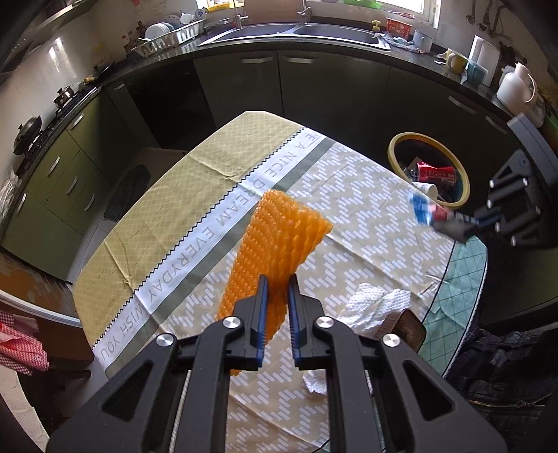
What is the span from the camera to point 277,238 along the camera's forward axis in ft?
0.368

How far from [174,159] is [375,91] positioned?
4.643 feet

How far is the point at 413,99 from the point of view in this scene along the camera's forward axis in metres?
0.546

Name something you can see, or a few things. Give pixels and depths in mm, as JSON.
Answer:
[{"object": "tablecloth", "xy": [223, 223], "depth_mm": 308}]

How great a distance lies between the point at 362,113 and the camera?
70.6 cm

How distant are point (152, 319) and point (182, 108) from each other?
1.144 meters

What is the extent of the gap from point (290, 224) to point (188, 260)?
22.6 cm

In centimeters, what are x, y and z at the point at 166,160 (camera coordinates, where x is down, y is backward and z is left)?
(-53.3, -145.2, 85.9)

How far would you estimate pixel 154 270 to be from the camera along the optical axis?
0.936 feet

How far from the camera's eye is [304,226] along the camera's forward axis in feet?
0.368

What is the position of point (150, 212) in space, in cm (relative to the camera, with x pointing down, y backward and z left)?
(-3.0, -33.6, 22.6)

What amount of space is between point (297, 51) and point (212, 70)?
391mm

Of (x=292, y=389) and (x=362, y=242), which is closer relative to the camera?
(x=292, y=389)

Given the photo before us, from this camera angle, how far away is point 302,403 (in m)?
0.191

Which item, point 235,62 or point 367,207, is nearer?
point 367,207

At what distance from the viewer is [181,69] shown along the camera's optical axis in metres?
0.732

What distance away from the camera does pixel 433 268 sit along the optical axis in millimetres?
246

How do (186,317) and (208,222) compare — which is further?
(208,222)
